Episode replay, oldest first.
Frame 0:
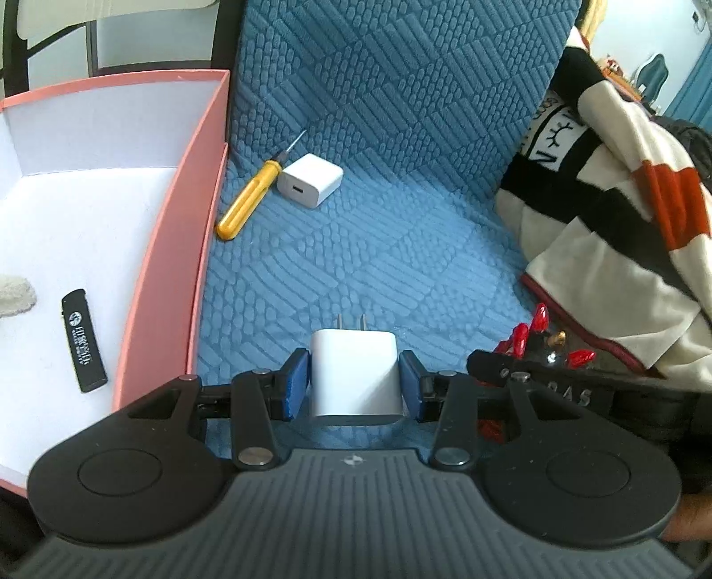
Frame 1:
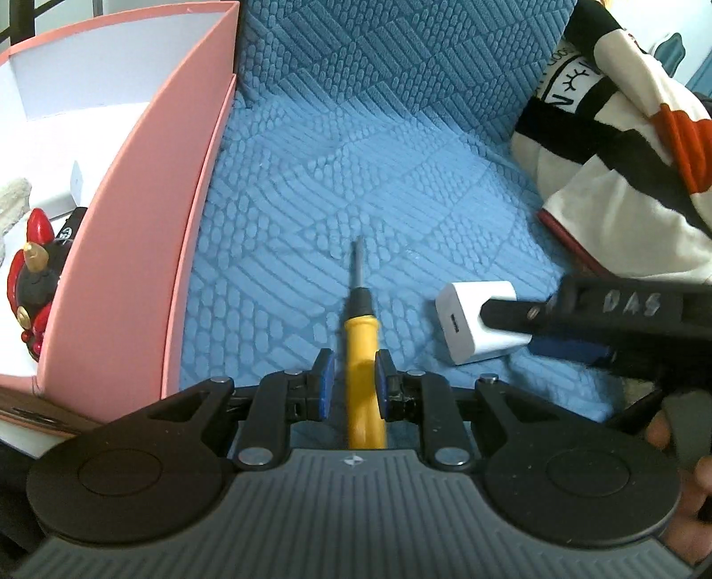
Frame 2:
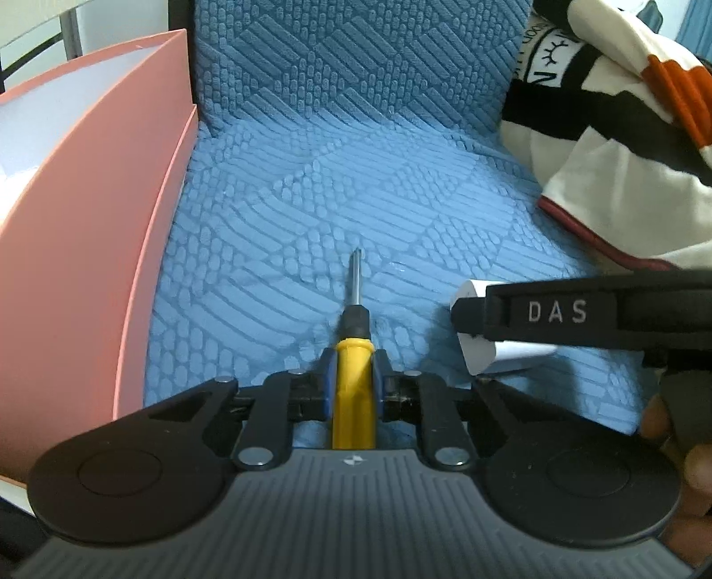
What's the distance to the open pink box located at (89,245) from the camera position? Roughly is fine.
Around 11 cm.
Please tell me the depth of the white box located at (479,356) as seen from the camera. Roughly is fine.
Around 17 cm.
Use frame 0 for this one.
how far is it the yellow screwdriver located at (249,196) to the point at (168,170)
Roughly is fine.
Around 12 cm.
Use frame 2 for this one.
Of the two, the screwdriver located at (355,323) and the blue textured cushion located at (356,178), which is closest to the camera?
The screwdriver.
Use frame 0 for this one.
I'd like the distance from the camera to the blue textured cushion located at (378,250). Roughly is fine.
Around 33 cm.
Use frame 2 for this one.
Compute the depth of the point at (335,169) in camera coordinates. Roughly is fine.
Around 29 cm.
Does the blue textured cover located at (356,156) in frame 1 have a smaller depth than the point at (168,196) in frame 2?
No.
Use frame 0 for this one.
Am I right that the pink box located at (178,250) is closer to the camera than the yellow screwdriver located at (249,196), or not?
Yes.
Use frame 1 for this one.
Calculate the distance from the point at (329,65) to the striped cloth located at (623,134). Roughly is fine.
Around 32 cm.
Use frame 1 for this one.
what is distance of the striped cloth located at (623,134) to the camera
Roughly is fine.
Around 24 cm.
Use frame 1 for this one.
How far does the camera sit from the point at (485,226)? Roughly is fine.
Around 30 cm.
